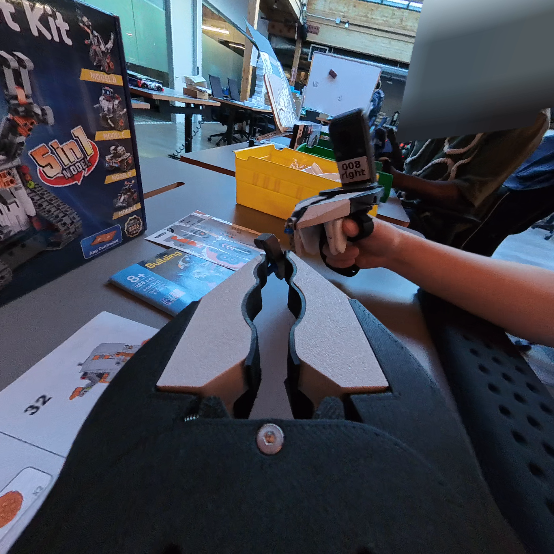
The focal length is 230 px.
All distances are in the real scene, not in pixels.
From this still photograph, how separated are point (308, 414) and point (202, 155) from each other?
86.2 cm

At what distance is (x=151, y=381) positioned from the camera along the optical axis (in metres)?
0.07

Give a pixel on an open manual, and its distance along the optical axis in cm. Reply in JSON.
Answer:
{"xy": [60, 374], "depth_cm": 17.1}

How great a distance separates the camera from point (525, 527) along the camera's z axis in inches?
5.70

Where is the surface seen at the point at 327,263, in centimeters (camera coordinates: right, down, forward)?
(6.8, -1.8, 31.8)

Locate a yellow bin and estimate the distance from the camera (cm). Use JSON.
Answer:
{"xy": [269, 183], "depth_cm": 45.1}

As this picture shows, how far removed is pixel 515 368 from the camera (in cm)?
24.8

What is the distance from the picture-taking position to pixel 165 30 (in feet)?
15.05

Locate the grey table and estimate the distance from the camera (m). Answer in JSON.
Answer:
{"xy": [75, 305], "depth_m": 0.222}

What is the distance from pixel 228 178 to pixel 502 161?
0.84 meters

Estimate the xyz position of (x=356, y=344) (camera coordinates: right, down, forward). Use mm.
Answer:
(26, 22, 76)

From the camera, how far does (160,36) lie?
14.886 feet

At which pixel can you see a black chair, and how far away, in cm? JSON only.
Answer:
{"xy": [494, 389], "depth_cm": 22.3}

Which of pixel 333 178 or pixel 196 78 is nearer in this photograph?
pixel 333 178

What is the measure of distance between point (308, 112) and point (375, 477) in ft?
14.01

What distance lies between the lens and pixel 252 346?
7.6cm

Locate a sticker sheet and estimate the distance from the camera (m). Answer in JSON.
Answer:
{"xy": [209, 239], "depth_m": 0.362}

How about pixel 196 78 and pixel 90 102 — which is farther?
pixel 196 78

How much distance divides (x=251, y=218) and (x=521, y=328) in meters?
0.43

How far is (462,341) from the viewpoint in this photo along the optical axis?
265mm

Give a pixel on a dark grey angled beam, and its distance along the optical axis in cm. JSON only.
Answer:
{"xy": [271, 247], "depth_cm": 14.4}

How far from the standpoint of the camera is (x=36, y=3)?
0.535ft

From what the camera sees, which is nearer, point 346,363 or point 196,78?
point 346,363
